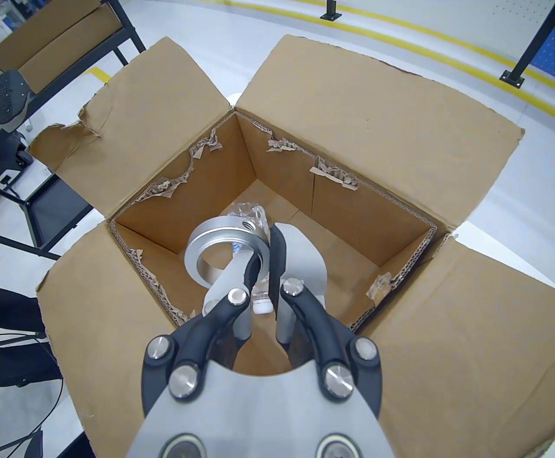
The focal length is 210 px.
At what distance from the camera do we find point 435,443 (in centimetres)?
12.6

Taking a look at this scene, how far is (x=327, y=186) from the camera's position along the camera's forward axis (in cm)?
26.8

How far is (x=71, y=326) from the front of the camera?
0.209m

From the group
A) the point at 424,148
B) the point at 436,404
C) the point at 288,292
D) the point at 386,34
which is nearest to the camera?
the point at 288,292

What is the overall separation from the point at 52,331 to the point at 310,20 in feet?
8.154

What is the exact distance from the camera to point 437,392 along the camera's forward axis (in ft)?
0.451

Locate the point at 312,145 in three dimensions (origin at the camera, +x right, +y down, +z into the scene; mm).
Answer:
(44, -96, 237)

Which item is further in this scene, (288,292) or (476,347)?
(476,347)

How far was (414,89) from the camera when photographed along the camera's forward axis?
0.205 meters

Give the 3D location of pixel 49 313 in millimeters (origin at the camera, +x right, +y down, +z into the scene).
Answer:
(-249, 92, 218)

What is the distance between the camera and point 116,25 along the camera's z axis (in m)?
0.504

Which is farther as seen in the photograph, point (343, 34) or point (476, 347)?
point (343, 34)

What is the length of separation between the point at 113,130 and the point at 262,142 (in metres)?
0.195

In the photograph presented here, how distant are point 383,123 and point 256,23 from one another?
243.4cm

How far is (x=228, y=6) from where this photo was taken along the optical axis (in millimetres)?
1995

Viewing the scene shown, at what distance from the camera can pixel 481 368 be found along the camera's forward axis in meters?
0.134

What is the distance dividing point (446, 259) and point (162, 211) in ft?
1.155
